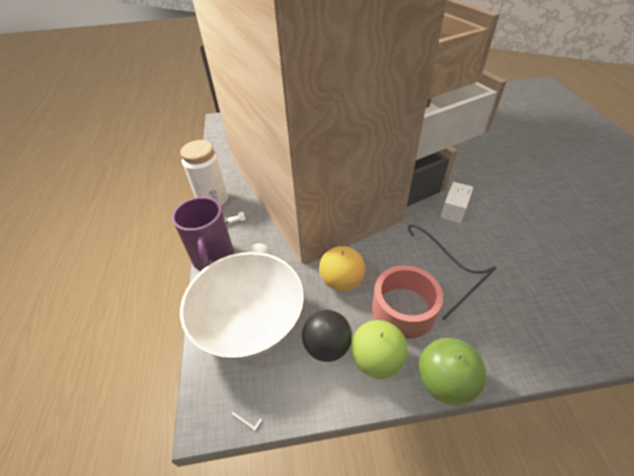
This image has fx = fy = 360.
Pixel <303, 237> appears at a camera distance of 56 cm.
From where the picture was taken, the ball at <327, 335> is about 45 cm away.
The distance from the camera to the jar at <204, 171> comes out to 64 cm.
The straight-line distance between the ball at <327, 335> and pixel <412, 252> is 24 cm.
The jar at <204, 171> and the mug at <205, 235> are 15 cm apart.
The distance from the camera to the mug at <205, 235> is 54 cm.
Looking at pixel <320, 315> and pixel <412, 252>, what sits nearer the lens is pixel <320, 315>.
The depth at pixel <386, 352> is 43 cm.
